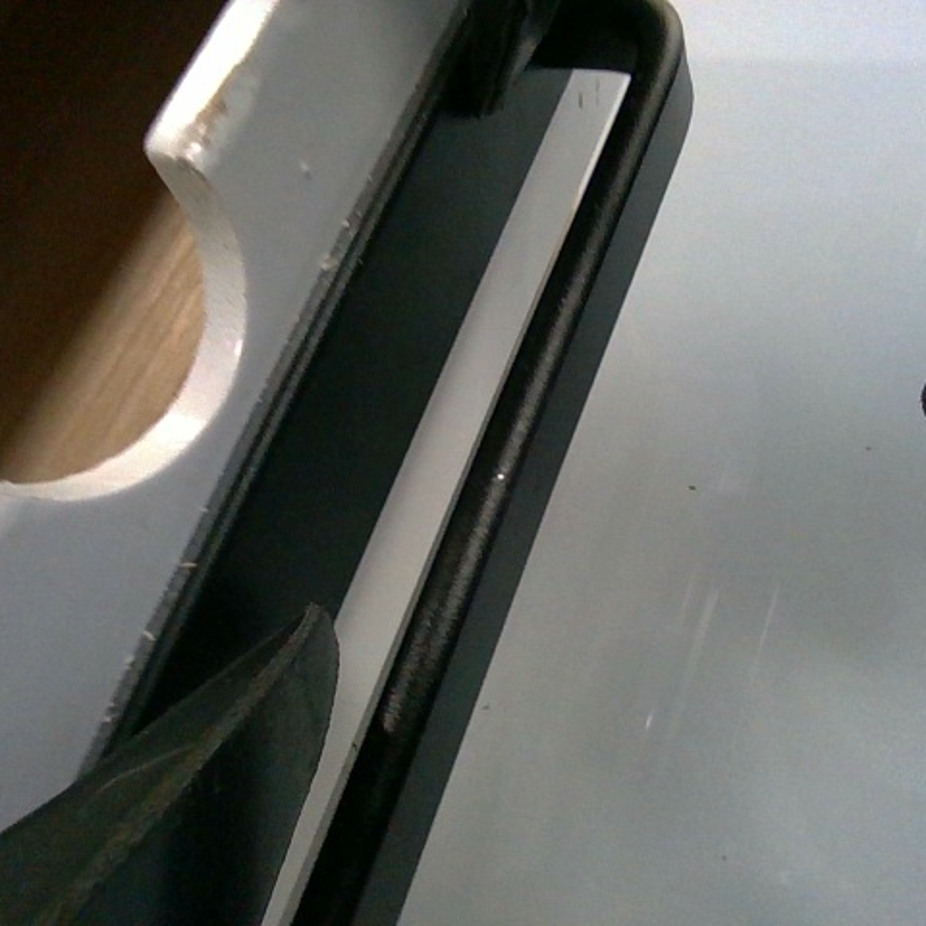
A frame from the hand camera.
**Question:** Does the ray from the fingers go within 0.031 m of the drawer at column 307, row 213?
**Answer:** no

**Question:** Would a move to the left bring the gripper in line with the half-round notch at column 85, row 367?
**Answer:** yes

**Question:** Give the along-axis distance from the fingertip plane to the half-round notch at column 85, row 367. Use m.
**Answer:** 0.105

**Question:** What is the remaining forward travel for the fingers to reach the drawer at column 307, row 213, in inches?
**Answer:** 0.7

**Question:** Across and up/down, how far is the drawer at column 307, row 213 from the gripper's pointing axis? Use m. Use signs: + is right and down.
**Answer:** [-0.038, -0.051]

